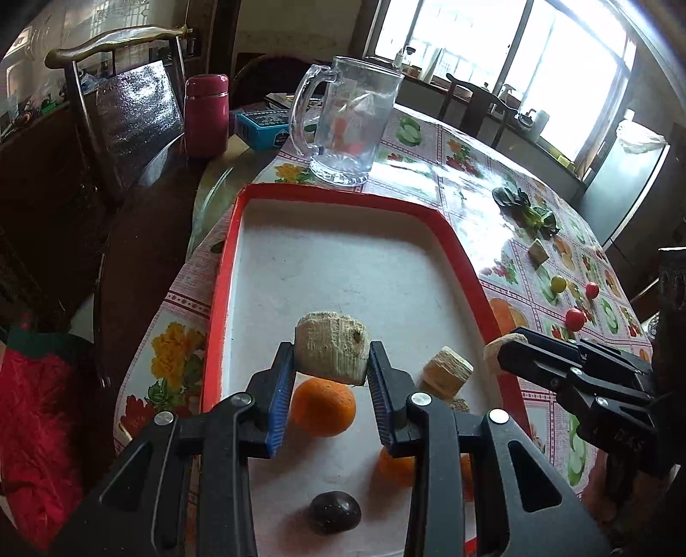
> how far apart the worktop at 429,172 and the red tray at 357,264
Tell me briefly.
The distance of the worktop at 429,172 from the red tray at 357,264 is about 267 millimetres.
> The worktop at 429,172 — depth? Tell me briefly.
The camera sees the worktop at 429,172 at a depth of 384 millimetres.
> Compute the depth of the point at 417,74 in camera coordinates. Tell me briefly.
The estimated depth of the point at 417,74 from the camera is 1174 millimetres.
